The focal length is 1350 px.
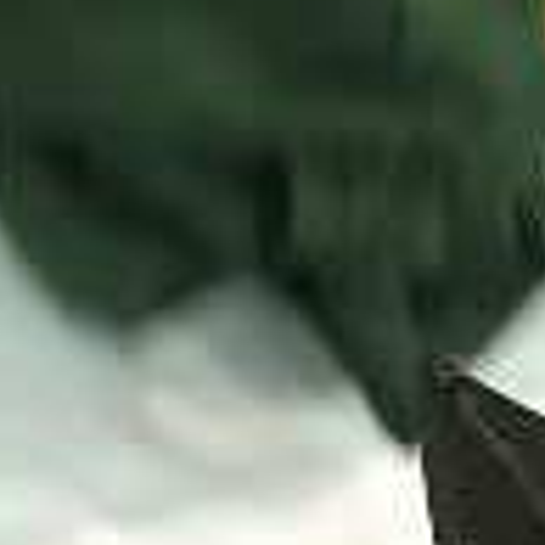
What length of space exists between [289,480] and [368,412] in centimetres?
3.6

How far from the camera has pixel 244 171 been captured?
1.182 feet

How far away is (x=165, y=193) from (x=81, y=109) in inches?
1.66

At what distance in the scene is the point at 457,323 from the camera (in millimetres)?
445

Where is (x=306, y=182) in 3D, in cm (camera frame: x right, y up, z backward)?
(0.9, 2.4, -36.2)

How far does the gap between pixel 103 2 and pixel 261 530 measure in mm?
177

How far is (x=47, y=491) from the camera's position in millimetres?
368

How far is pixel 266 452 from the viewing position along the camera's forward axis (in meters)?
0.413

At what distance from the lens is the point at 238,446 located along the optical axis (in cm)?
40.6

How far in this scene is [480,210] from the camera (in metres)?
0.404

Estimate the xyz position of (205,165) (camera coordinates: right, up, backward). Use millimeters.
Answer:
(-18, 28, -356)

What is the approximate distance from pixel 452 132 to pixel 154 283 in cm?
9.2

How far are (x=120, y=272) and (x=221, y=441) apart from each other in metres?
0.063

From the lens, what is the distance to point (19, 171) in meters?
0.354

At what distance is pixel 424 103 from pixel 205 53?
2.43 inches

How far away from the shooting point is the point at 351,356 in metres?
0.420

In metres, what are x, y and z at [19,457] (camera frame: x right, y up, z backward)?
(-0.068, -0.050, -0.361)

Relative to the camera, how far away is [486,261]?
438 millimetres
